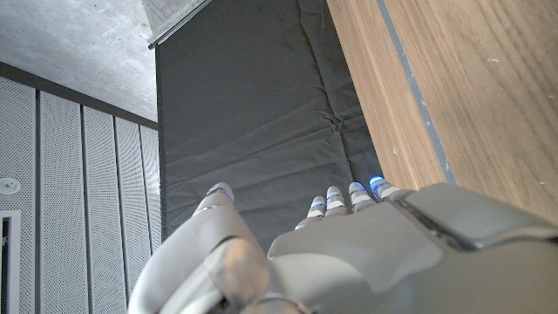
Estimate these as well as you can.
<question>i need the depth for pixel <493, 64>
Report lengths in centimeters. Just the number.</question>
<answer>13.5</answer>
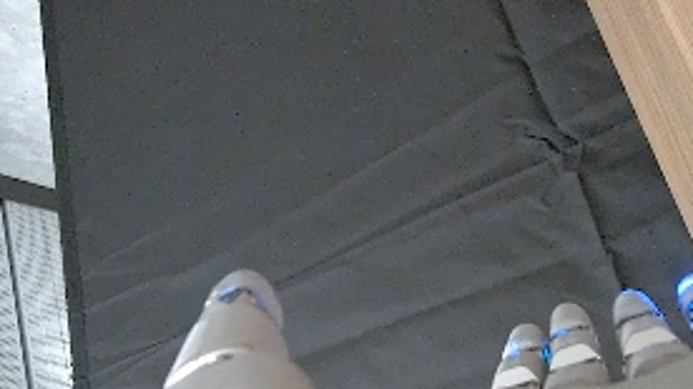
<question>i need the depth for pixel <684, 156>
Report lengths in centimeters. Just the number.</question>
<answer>39.9</answer>
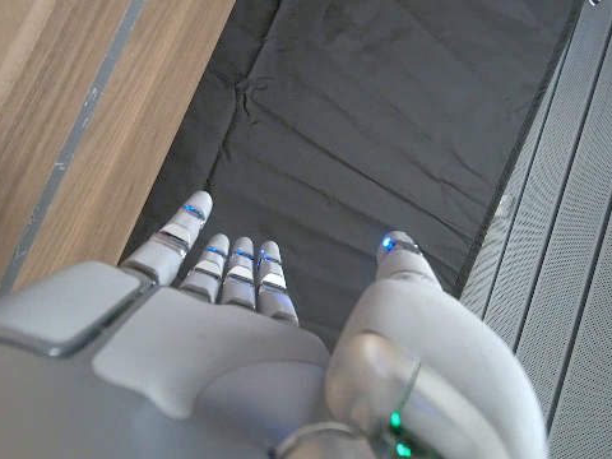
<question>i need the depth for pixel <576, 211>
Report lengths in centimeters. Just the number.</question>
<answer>120.0</answer>
